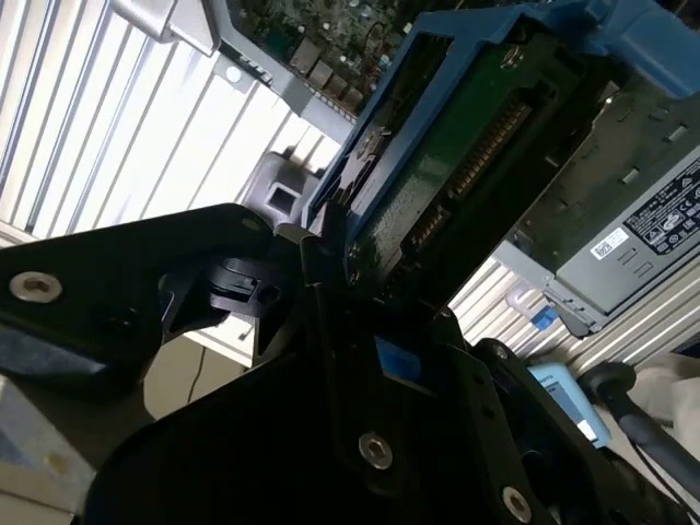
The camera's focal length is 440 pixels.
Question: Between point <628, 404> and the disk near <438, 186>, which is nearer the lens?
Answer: disk near <438, 186>

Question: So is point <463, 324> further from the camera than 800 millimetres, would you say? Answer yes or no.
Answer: No

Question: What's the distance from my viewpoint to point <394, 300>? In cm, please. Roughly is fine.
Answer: 11

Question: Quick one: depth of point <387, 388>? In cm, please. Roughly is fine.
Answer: 9

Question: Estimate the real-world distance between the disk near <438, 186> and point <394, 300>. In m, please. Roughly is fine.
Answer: 0.03

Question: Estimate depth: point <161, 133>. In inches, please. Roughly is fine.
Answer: 18

